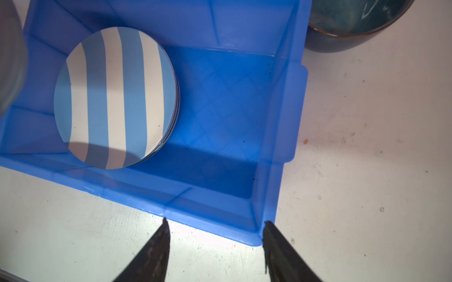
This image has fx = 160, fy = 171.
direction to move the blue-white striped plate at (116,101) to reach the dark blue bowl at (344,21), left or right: right
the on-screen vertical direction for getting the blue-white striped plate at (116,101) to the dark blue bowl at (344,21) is up
